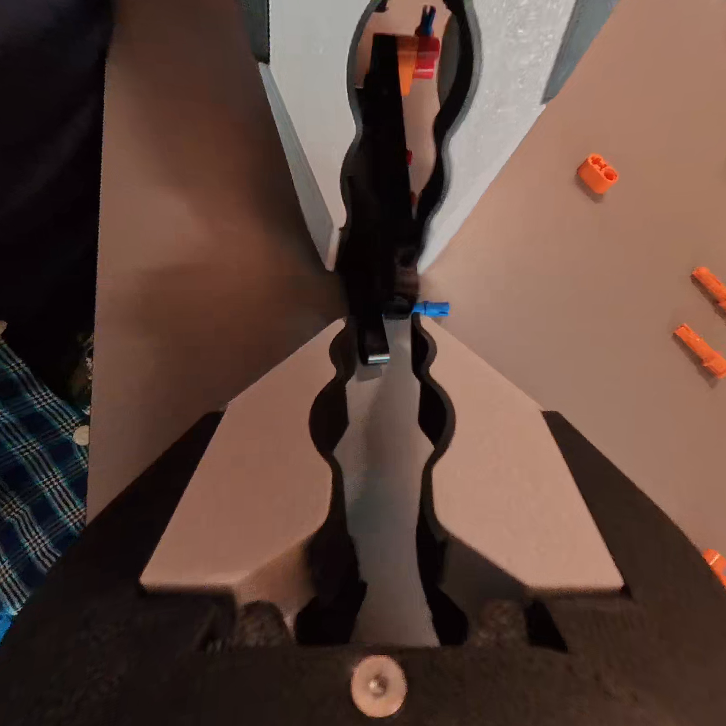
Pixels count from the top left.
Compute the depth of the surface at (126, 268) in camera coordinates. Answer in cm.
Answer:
15.4 centimetres
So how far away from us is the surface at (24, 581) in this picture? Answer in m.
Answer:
0.222 metres
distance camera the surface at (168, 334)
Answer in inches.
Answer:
5.9 inches
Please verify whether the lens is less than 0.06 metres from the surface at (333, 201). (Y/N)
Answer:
N
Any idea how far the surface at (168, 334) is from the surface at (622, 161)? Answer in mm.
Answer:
201 millimetres
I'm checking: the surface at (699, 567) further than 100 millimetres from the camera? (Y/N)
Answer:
N
